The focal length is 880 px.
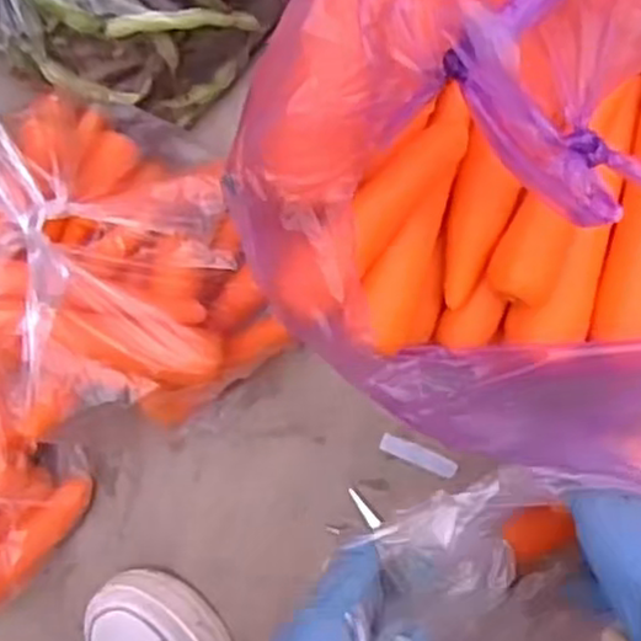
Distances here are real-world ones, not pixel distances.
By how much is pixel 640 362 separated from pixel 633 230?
6.6 cm

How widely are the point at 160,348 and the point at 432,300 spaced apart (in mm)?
229

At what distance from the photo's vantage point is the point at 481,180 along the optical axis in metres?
0.410

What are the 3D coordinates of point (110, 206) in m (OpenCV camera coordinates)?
(-0.138, -0.075, 0.607)

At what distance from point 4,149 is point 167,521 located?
0.298m

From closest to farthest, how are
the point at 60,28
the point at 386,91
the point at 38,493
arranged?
the point at 386,91, the point at 60,28, the point at 38,493

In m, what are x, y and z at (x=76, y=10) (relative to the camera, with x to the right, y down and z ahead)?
(-0.155, -0.200, 0.597)

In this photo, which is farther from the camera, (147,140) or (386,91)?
(147,140)

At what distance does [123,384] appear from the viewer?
0.592 m

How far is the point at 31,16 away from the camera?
0.609 metres

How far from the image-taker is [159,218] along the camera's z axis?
592 millimetres

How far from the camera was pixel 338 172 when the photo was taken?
0.352 metres

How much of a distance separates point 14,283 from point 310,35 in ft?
1.079

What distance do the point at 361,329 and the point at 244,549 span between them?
1.170 ft

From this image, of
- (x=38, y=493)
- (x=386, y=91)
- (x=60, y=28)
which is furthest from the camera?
(x=38, y=493)

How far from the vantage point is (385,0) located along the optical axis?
32.3cm

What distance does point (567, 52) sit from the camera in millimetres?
320

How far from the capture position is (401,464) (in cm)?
64.8

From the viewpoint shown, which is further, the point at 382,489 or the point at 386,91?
the point at 382,489

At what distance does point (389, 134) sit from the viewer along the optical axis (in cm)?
33.9

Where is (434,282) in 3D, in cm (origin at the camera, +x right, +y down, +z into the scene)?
(5.7, -1.8, 42.9)

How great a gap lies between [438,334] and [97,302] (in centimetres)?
24.8
